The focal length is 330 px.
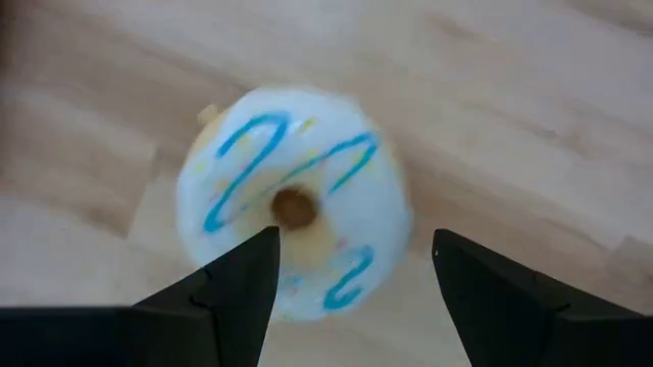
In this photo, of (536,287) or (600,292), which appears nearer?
(536,287)

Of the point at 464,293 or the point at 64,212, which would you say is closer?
the point at 464,293

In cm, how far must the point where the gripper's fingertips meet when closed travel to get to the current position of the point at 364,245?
0.3

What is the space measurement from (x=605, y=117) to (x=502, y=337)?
111mm

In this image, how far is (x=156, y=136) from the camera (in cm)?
13.4

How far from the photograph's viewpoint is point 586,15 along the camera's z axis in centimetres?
12.3

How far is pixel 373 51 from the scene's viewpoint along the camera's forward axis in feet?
0.415

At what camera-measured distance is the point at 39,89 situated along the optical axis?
13.1 cm

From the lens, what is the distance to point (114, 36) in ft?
0.416

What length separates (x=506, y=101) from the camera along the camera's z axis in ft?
0.424

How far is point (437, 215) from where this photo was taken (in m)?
0.138

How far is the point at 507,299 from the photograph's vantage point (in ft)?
0.225

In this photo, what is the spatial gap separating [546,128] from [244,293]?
5.08 inches

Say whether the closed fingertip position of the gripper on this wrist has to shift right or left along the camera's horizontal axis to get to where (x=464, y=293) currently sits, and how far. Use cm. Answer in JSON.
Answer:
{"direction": "right", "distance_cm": 2.5}

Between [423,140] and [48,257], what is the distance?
0.554ft

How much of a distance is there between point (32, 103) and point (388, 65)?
0.467 feet

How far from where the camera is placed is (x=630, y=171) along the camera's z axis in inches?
5.26

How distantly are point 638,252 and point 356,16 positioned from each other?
6.02 inches

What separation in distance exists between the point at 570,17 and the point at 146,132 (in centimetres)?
17.0

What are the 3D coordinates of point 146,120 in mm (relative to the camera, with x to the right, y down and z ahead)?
(-72, -26, 133)

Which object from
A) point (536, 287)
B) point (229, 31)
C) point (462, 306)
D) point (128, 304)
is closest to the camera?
point (536, 287)

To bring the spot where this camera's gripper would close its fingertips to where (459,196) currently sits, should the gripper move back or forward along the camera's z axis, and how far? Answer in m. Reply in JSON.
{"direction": "forward", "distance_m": 0.028}

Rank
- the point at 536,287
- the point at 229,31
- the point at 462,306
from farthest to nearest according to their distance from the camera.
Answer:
the point at 229,31, the point at 462,306, the point at 536,287

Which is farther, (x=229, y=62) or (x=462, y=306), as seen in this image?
(x=229, y=62)

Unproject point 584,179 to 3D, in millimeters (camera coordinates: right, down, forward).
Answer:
(105, -2, 135)

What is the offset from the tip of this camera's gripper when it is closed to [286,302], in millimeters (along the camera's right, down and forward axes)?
(-25, 23, 7)

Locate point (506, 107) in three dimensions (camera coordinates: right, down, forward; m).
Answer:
(0.071, -0.030, 0.130)
